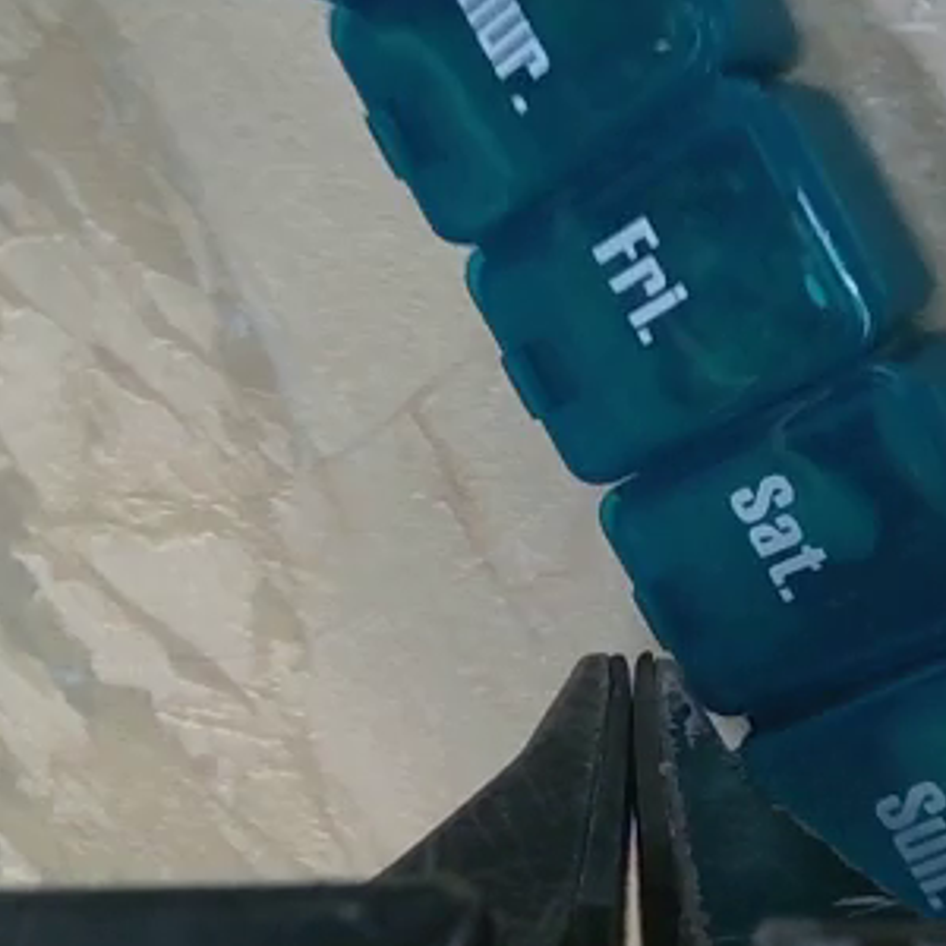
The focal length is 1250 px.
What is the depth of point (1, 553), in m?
0.219
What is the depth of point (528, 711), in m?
0.176
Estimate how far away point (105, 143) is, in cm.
17.7
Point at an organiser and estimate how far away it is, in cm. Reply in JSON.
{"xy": [717, 294], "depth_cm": 11.7}
